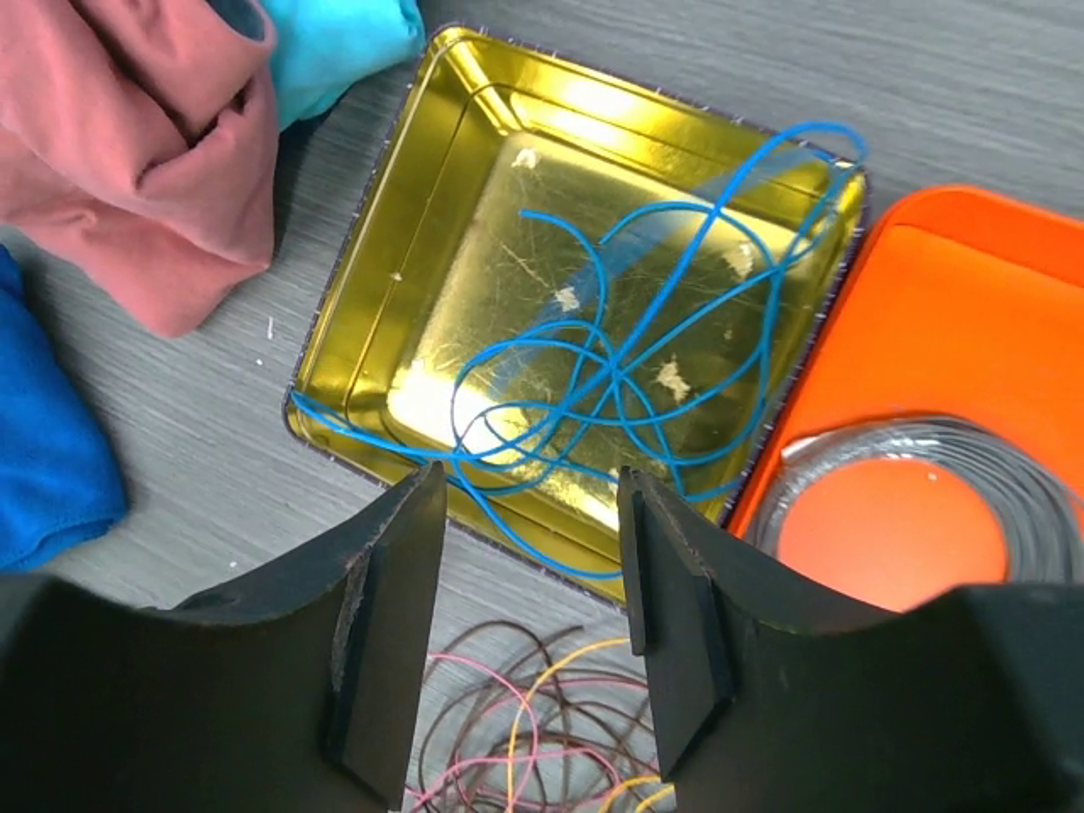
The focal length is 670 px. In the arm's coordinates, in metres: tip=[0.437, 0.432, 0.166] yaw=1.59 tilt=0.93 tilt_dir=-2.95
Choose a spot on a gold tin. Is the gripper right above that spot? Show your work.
Gold tin: pixel (510, 127)
Going straight down, the gripper lands at: (610, 459)
Error right in the image ≈ -0.043 m
Error up in the image ≈ 0.144 m
Image right, in the arm's axes = (cos(yaw), sin(yaw)) = (cos(1.59), sin(1.59)) = (-0.019, 1.000)
Image up, in the arm's axes = (-sin(yaw), cos(yaw)) = (-1.000, -0.019)
Move = error right × image right + error up × image up = -0.043 × (-0.019, 1.000) + 0.144 × (-1.000, -0.019) = (-0.143, -0.046) m
Goal = tip + move = (0.437, 0.432) + (-0.143, -0.046) = (0.294, 0.386) m
Length of the move = √((-0.143)² + (-0.046)²) = 0.150 m
Lined up (within 0.02 m)? 0.150 ≥ 0.02, so no
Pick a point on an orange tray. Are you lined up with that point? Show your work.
Orange tray: pixel (957, 314)
Going straight down, the gripper lands at: (610, 459)
Error right in the image ≈ 0.133 m
Error up in the image ≈ 0.057 m
Image right, in the arm's axes = (cos(yaw), sin(yaw)) = (cos(1.59), sin(1.59)) = (-0.019, 1.000)
Image up, in the arm's axes = (-sin(yaw), cos(yaw)) = (-1.000, -0.019)
Move = error right × image right + error up × image up = 0.133 × (-0.019, 1.000) + 0.057 × (-1.000, -0.019) = (-0.060, 0.132) m
Goal = tip + move = (0.437, 0.432) + (-0.060, 0.132) = (0.377, 0.564) m
Length of the move = √((-0.060)² + 0.132²) = 0.145 m
Lined up (within 0.02 m)? 0.145 ≥ 0.02, so no
